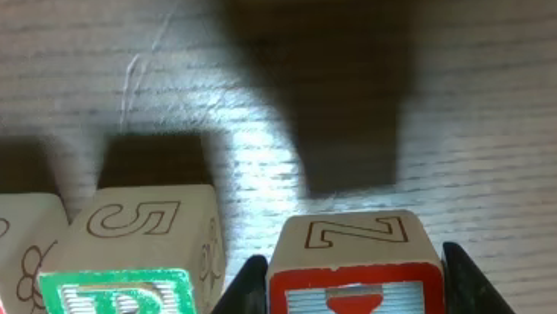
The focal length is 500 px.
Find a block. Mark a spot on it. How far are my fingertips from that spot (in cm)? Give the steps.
Where the fingertips would meet: pixel (341, 296), depth: about 9.5 cm
Block: pixel (131, 276), depth: about 9.9 cm
Ahead = object depth - fingertip depth = 9.9 - 9.5 = 0.4 cm
Right of the fingertips: about -4.2 cm
Down from the fingertips: about -0.2 cm
Straight-line distance = sqrt(ahead^2 + right^2 + down^2) = sqrt(0.4^2 + (-4.2)^2 + (-0.2)^2) = 4.2 cm
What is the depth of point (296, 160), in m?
0.123
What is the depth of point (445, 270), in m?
0.085
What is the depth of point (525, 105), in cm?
12.1
